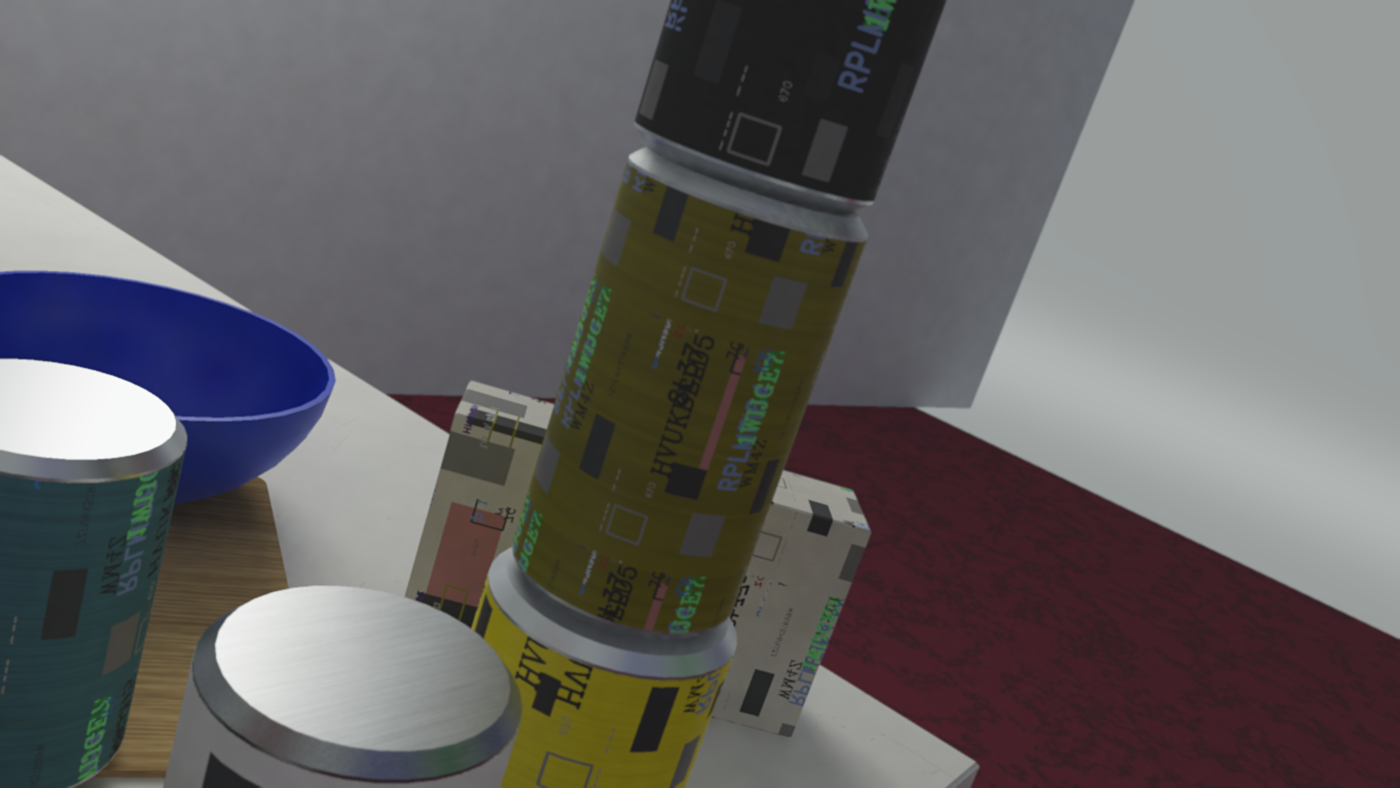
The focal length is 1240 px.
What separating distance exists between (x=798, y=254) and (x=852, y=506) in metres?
0.237

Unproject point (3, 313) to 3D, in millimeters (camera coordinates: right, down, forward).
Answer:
(-317, -37, 566)

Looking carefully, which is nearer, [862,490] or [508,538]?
[508,538]

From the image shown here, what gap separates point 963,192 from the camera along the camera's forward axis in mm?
4663

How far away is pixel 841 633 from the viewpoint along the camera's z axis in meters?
2.821

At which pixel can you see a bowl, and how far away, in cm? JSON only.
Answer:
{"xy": [178, 365], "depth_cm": 61.6}

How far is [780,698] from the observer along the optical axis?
1.710 ft

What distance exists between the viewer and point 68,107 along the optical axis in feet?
8.285

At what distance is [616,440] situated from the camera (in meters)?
0.316

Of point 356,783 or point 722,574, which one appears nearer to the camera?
point 356,783

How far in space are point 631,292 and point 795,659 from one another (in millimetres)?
253

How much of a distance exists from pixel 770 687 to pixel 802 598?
0.043 m

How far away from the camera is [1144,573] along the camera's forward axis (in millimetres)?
3948

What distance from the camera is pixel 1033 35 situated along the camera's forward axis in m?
4.540

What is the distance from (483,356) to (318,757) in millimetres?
3293

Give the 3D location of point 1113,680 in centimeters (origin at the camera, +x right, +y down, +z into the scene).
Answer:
(101.7, 70.5, 306.0)

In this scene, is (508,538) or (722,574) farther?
(508,538)

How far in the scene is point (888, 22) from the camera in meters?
0.290
